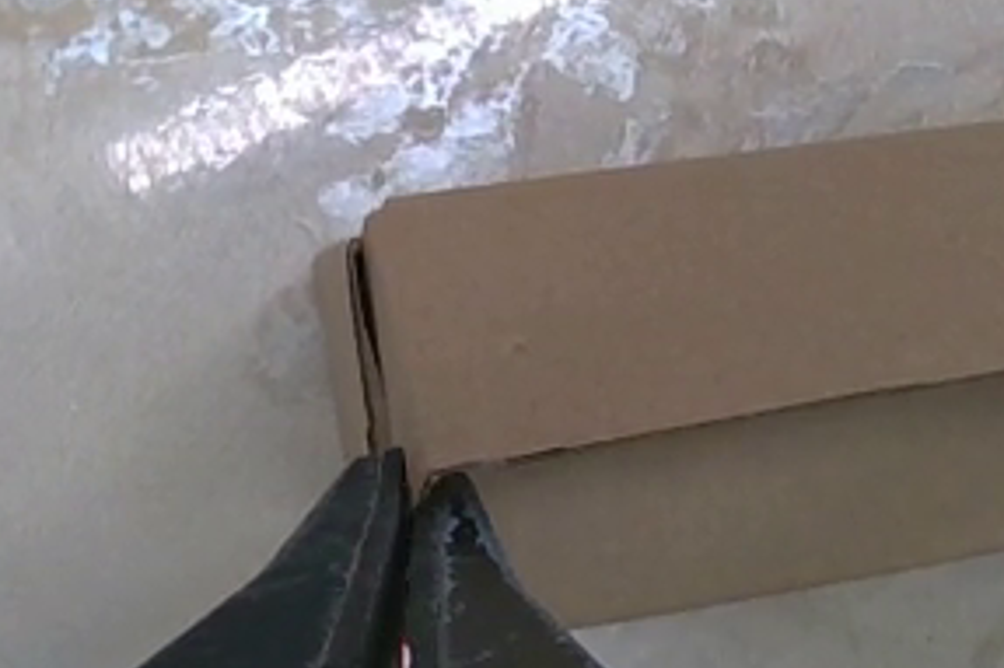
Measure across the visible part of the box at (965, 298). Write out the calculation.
Actual size ~ 5.8 cm
Opposite edges: (944, 132), (997, 548)
Size in pixels = sqrt((997 - 944)**2 + (548 - 132)**2) = 419 px
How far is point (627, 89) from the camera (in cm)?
26.7
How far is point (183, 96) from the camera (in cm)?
25.1
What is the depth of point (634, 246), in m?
0.163
